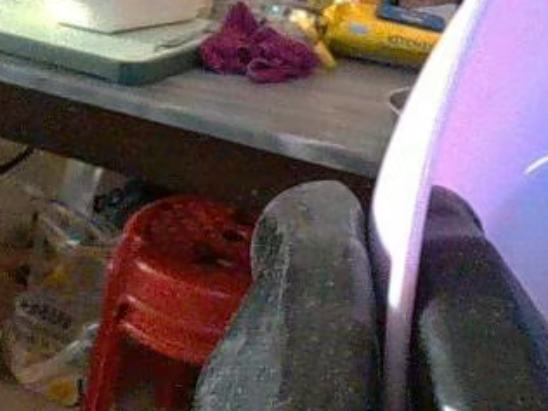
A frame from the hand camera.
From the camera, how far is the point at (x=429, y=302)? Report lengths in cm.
Roughly 6.7 cm.
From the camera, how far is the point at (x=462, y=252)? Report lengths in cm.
Roughly 7.2 cm.
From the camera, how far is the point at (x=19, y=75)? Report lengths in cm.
Roughly 67.4 cm.
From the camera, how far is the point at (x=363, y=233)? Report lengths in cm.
Roughly 7.8 cm.
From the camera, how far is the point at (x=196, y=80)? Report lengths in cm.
Roughly 71.8 cm.
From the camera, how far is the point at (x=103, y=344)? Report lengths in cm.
Roughly 94.8 cm.
